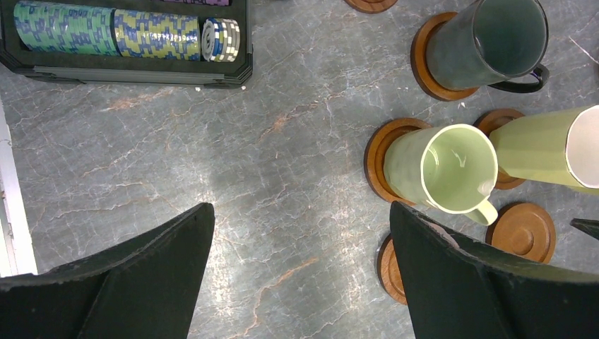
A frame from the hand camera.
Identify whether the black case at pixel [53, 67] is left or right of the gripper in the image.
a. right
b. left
b
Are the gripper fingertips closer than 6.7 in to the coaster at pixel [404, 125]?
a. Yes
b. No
b
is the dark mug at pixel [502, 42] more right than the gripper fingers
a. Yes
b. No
a
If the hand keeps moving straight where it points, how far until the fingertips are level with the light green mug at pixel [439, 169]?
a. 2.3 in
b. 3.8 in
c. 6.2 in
c
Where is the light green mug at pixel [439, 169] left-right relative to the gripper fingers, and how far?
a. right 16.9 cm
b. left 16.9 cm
a
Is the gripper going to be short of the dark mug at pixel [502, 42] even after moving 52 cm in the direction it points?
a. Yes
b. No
b
